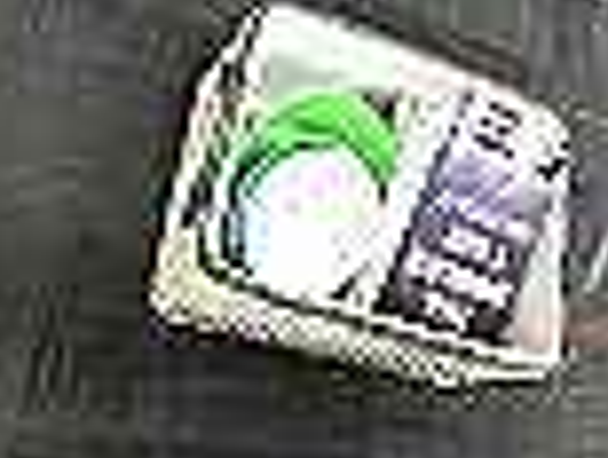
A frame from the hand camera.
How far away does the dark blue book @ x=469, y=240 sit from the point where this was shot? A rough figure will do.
Approximately 721 millimeters
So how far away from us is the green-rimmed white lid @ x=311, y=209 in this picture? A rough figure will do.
Approximately 660 millimeters
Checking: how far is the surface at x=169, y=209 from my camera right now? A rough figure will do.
Approximately 746 millimeters
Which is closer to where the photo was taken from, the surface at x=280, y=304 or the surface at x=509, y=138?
The surface at x=280, y=304
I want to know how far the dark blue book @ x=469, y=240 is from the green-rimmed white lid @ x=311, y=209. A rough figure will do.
Approximately 174 millimeters
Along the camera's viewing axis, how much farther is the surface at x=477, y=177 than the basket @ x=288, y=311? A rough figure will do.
Approximately 95 millimeters
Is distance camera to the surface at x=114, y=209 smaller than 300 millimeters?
No
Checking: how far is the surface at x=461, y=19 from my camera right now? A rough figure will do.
Approximately 1017 millimeters
